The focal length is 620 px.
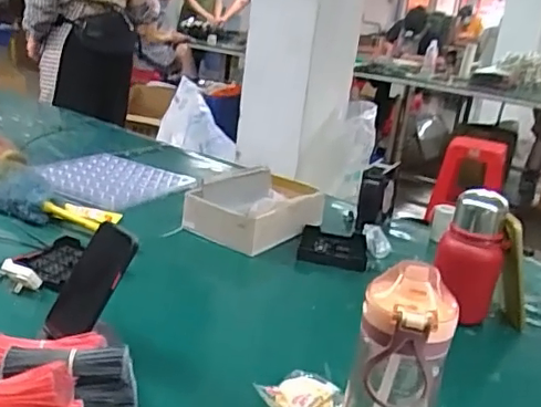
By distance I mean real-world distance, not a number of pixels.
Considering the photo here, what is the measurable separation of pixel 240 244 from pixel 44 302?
0.340 metres

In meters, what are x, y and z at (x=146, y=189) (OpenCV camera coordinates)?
(-0.250, -0.028, 1.228)

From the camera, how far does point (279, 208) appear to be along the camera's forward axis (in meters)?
1.048

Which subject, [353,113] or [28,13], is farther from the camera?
[353,113]

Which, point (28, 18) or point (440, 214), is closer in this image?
point (440, 214)

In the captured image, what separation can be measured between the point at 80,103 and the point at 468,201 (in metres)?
1.748

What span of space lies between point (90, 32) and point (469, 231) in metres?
1.662

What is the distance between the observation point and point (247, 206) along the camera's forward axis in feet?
3.451

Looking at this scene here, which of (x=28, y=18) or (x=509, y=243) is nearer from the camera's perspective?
(x=509, y=243)

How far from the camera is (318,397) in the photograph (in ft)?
2.060

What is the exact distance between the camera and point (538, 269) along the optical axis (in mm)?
1073

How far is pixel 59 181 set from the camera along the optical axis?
117.3 centimetres

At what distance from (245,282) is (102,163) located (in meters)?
0.507

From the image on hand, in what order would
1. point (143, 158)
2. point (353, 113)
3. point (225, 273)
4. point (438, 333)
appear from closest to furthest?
point (438, 333) → point (225, 273) → point (143, 158) → point (353, 113)

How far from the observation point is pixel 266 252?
1.023 metres

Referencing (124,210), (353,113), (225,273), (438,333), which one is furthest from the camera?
(353,113)

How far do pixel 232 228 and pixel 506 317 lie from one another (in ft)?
1.408

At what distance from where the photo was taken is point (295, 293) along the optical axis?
99.1 cm

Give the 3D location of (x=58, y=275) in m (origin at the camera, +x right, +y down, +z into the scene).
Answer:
(-0.298, 0.102, 0.843)

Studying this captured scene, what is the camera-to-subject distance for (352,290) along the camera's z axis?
38.37 inches

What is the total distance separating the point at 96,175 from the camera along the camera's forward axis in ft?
4.188

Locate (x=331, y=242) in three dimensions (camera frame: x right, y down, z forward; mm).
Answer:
(104, 68, 1079)

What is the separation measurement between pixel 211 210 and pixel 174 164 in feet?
1.442
